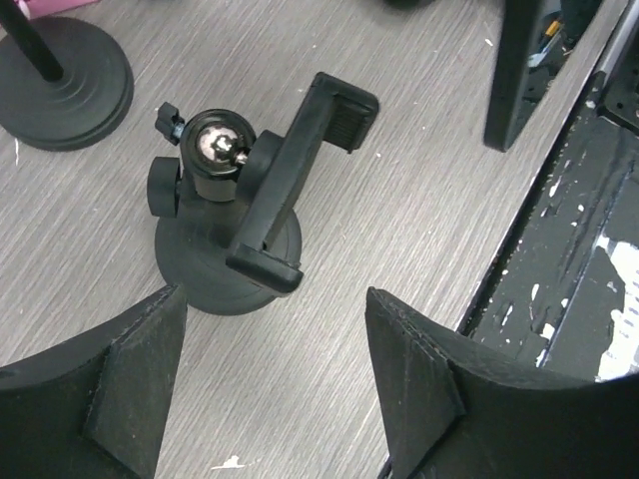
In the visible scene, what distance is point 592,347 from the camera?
37.5 cm

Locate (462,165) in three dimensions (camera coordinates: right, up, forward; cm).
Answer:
(12.4, 6.5, 38.7)

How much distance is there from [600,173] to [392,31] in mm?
227

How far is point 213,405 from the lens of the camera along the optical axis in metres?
0.32

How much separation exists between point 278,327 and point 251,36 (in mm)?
252

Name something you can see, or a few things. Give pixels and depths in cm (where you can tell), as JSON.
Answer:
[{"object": "stand", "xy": [223, 270]}, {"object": "tilted clamp", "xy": [301, 180], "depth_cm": 14.0}]

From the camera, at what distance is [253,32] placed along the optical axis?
1.230 ft

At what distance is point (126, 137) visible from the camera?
1.110 ft

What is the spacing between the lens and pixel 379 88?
0.39 metres

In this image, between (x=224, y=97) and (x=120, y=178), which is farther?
(x=224, y=97)

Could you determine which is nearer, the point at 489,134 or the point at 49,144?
the point at 489,134

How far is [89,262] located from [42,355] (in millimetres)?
265

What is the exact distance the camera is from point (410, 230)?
0.37 m

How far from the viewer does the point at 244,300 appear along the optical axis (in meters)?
0.32

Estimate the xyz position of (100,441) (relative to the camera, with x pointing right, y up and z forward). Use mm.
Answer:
(-41, -37, 76)

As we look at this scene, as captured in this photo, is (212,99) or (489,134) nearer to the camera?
(489,134)

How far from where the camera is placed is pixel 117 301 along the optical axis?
31.5 centimetres

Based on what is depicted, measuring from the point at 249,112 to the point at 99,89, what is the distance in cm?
12.0
